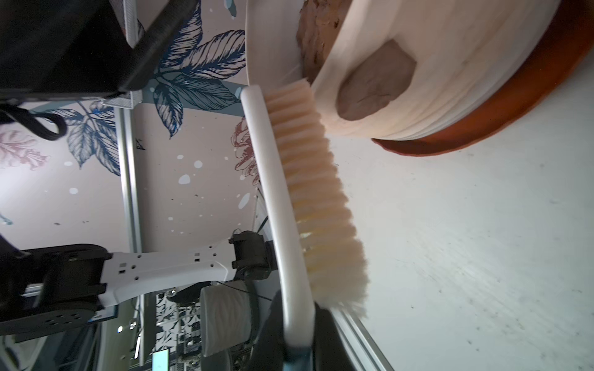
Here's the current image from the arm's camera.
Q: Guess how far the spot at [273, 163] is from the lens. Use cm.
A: The camera is 7.3 cm from the spot at [273, 163].
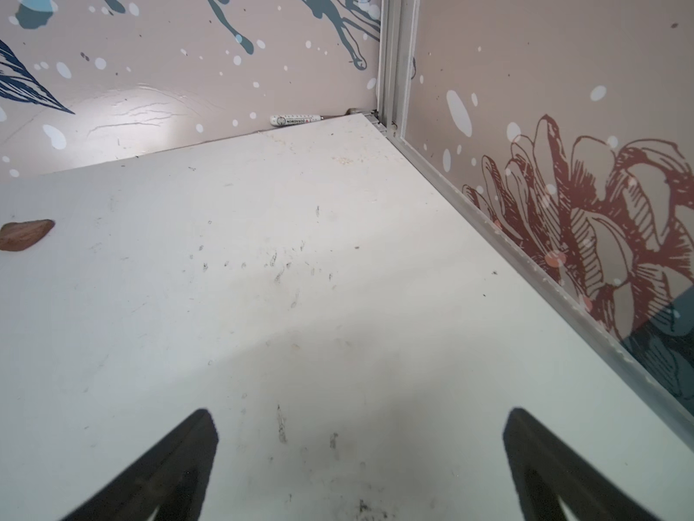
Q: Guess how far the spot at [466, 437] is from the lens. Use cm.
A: The camera is 17.5 cm from the spot at [466, 437].
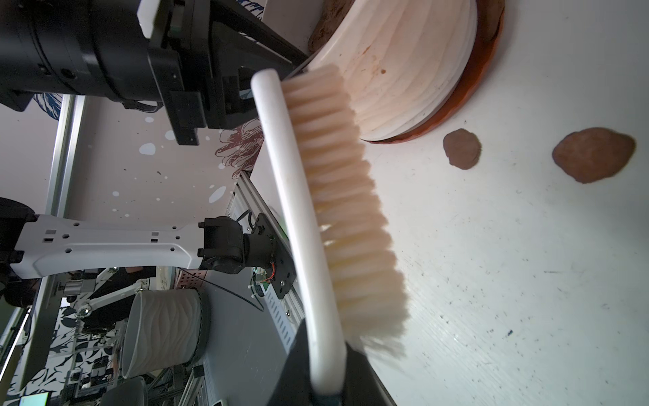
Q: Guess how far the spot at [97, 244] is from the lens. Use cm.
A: The camera is 30.5 cm from the spot at [97, 244].
